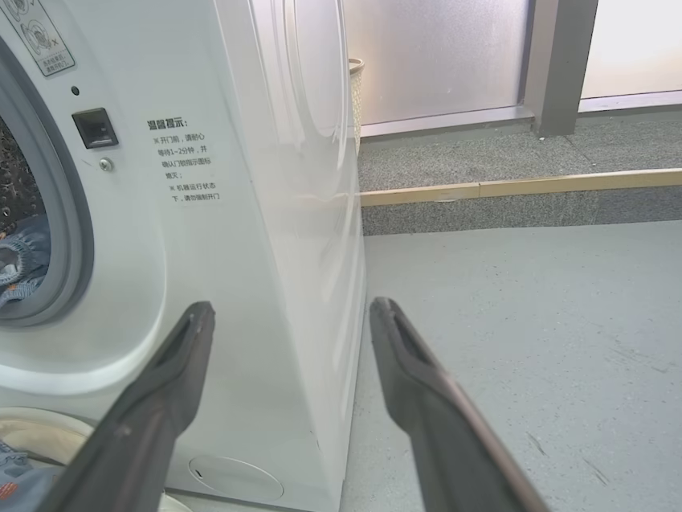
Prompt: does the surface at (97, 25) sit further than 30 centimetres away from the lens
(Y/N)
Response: N

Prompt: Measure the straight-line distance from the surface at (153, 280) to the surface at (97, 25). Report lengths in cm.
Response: 17.3 centimetres

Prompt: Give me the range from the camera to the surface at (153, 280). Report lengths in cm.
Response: 28.4 centimetres

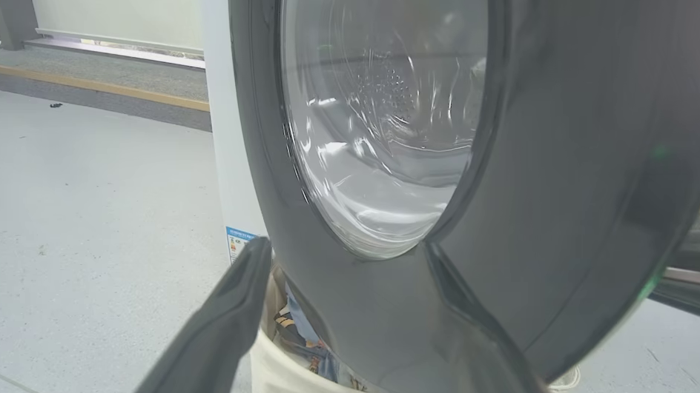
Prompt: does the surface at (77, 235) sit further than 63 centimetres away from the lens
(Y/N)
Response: Y

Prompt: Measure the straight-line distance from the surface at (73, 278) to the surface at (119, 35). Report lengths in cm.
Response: 121.4 centimetres

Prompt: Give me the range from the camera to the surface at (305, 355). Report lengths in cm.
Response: 47.3 centimetres

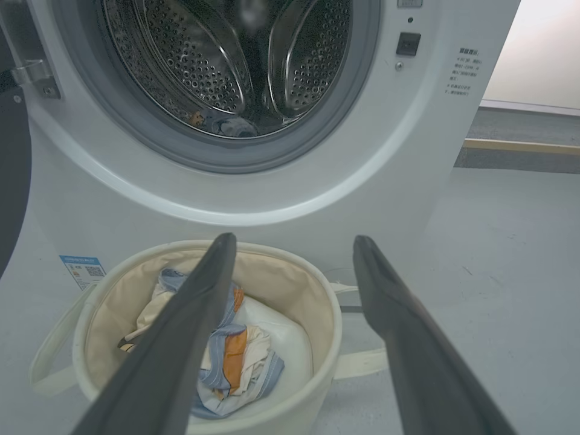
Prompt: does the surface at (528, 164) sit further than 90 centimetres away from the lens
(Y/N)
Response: Y

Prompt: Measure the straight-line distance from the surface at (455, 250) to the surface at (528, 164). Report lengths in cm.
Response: 70.3 centimetres

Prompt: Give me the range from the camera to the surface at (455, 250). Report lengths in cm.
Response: 78.5 centimetres

